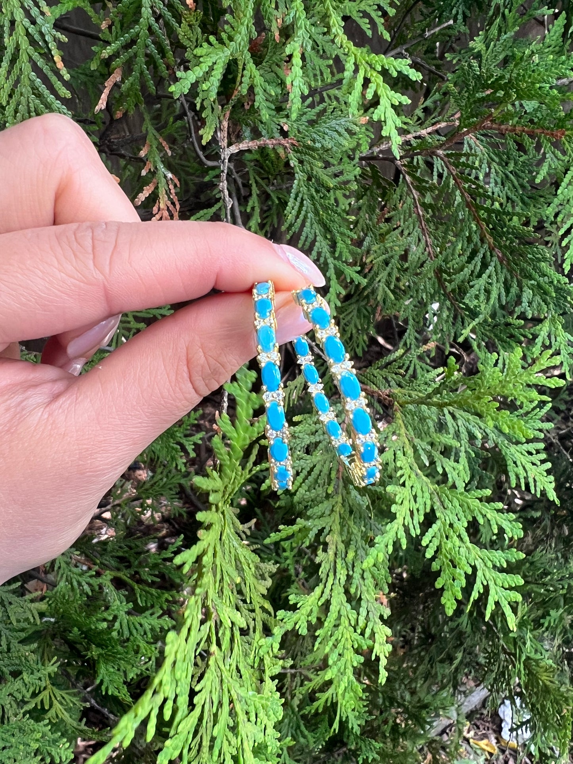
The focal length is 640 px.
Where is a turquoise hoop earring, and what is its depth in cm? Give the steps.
Pixel: (271, 385)
Edges: (262, 281), (283, 489)
Span in the image = √((283 − 262)² + (489 − 281)²) = 209 px
Real span ≈ 4.2 cm
Distance from the camera = focal length × real span / span in the image = 640 × 4.2 / 209 = 12.9 cm
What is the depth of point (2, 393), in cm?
12.4
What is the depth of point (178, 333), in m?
0.13
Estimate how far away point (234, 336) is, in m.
0.13
